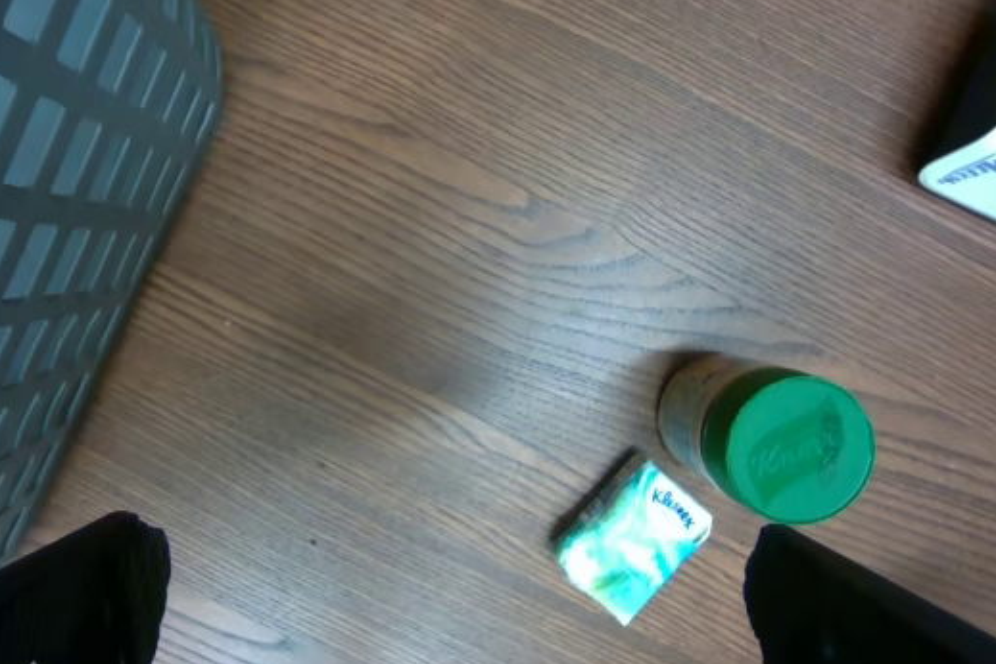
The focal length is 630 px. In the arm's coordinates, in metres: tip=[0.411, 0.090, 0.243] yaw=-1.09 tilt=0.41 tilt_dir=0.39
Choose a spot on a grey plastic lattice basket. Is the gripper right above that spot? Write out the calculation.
Grey plastic lattice basket: at (27, 93)
Spot straight below the gripper: (429, 370)
Offset right in the picture ≈ -0.107 m
Offset up in the picture ≈ 0.092 m
Picture right, in the arm's axes = (cos(yaw), sin(yaw)) = (cos(-1.09), sin(-1.09)) = (0.462, -0.887)
Picture up, in the arm's axes = (-sin(yaw), cos(yaw)) = (0.887, 0.462)
Move = offset right × picture right + offset up × picture up = -0.107 × (0.462, -0.887) + 0.092 × (0.887, 0.462) = (0.032, 0.137) m
Goal = tip + move = (0.411, 0.090) + (0.032, 0.137) = (0.443, 0.227) m
Length of the move = √(0.032² + 0.137²) = 0.141 m
Lined up (within 0.02 m)? 0.141 ≥ 0.02, so no
